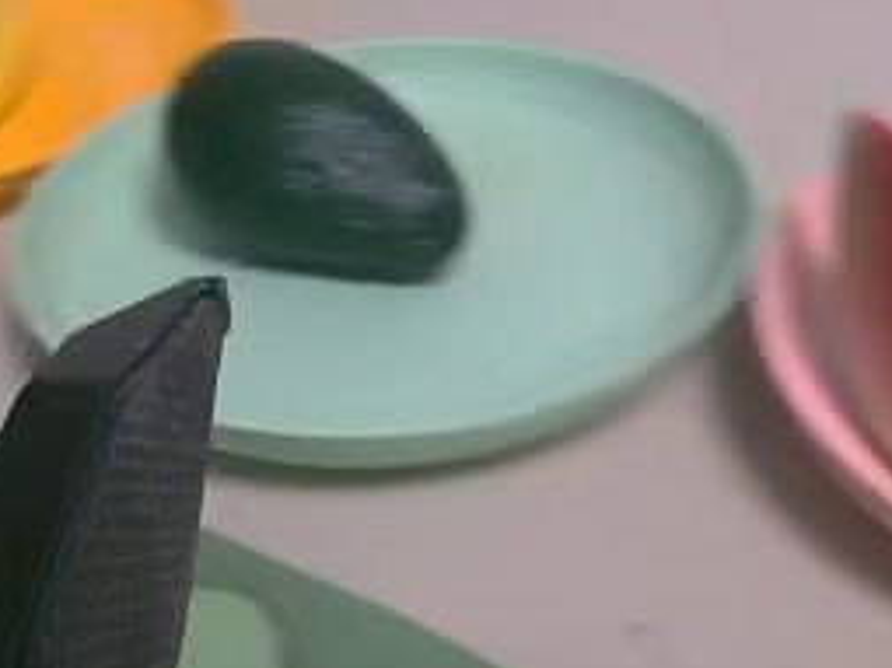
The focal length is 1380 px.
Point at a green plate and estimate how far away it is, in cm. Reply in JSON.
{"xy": [617, 211], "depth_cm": 37.5}
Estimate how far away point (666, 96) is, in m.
0.402
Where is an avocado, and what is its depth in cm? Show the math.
Location: (313, 176)
Edges: (171, 99), (459, 243)
Apparent span = sqrt((459 - 171)^2 + (243 - 99)^2) = 322 px
Real span: about 8.2 cm
Depth = focal length * real span / apparent span = 1380 * 8.2 / 322 = 35.1 cm
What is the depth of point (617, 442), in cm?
30.8
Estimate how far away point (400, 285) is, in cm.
35.2
